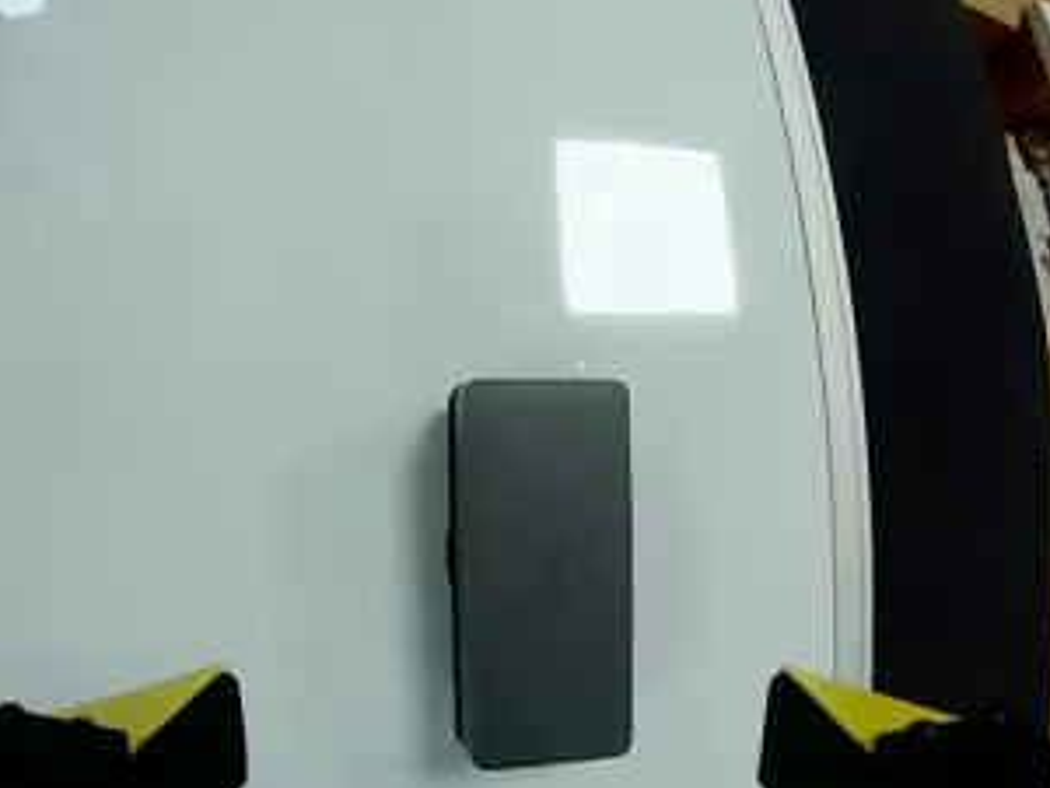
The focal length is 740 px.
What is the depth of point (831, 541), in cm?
24.5
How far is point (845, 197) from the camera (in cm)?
26.1
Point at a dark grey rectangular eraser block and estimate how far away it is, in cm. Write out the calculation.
Position in the image: (540, 450)
Endpoints: (451, 574), (626, 571)
Span in pixels = √((626 - 451)² + (574 - 571)²) = 175 px
Actual span ≈ 4.6 cm
Depth = focal length × actual span / span in pixels = 740 × 4.6 / 175 = 19.5 cm
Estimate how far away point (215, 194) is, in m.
0.233
